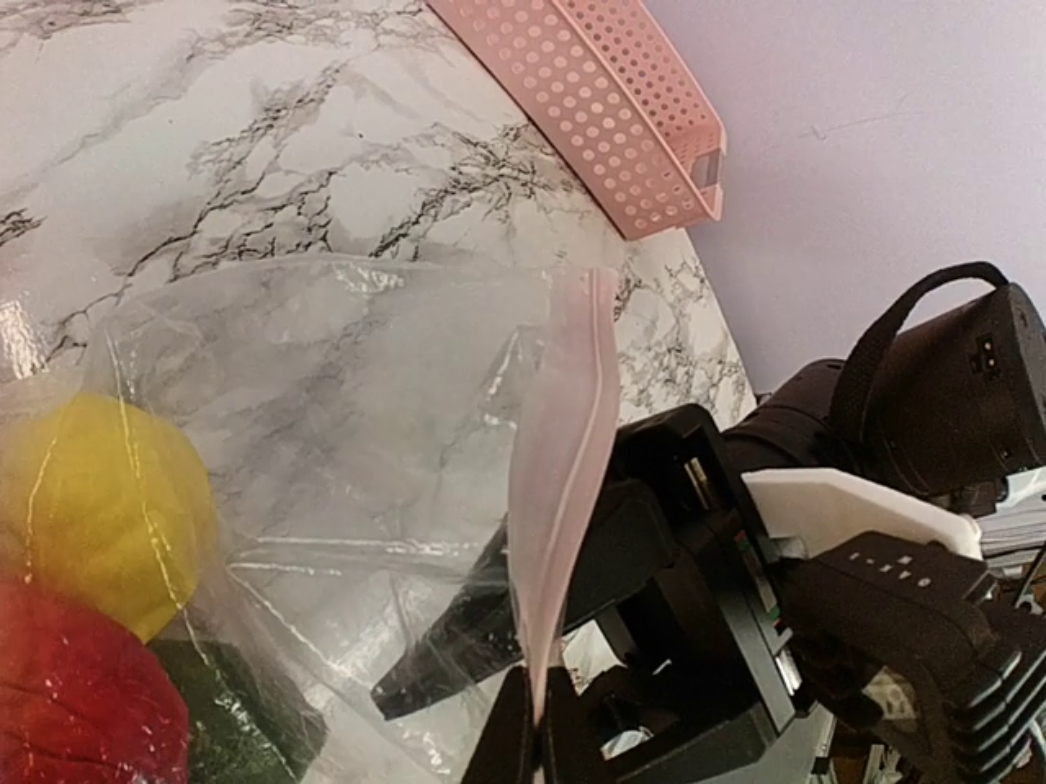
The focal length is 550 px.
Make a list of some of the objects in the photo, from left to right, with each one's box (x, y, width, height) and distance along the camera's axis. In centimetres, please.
1. yellow fruit: [0, 394, 217, 248], 13.3 cm
2. dark green vegetable: [149, 640, 178, 144], 17.2 cm
3. pink plastic basket: [428, 0, 298, 238], 34.8 cm

